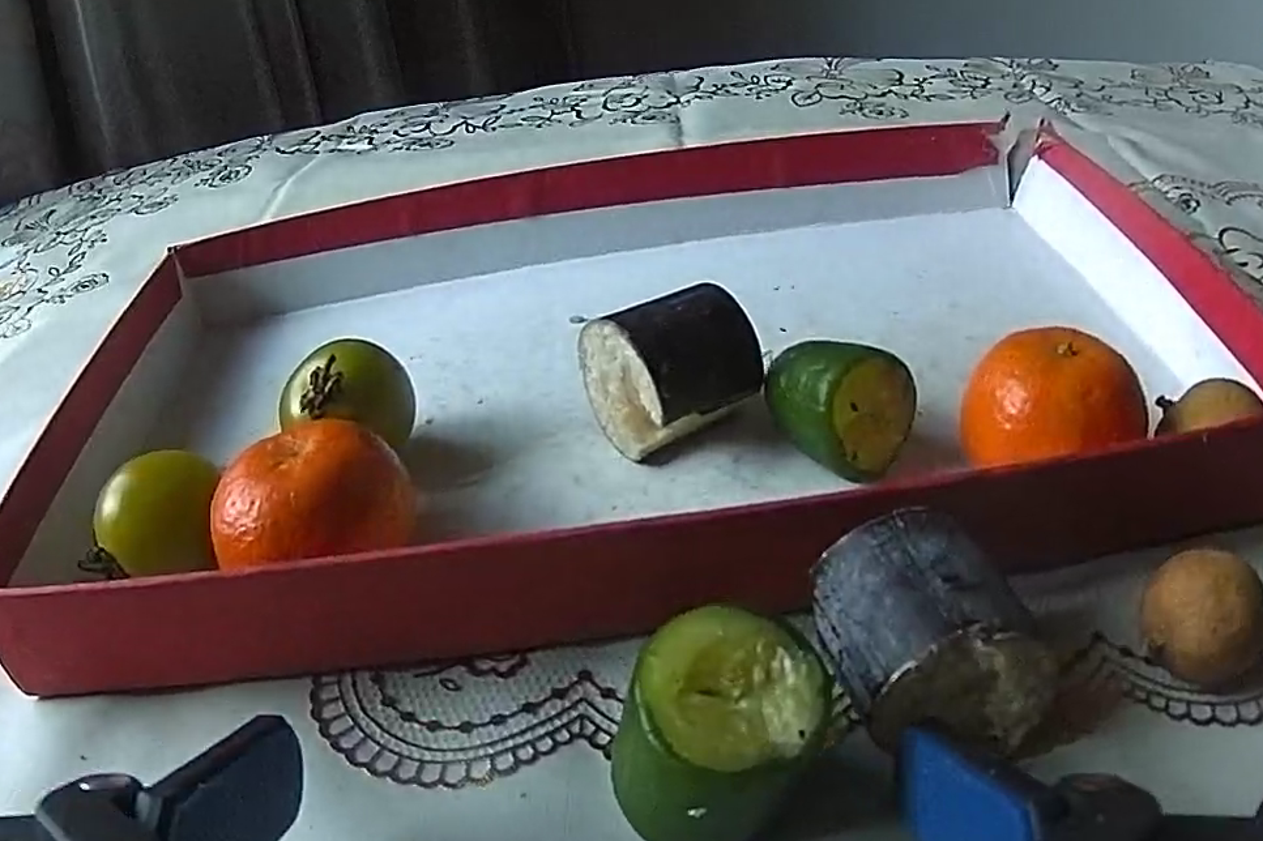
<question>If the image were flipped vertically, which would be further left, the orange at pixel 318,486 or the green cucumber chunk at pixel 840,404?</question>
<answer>the orange</answer>
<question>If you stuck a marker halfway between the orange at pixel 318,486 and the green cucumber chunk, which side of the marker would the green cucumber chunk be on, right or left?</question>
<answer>right</answer>
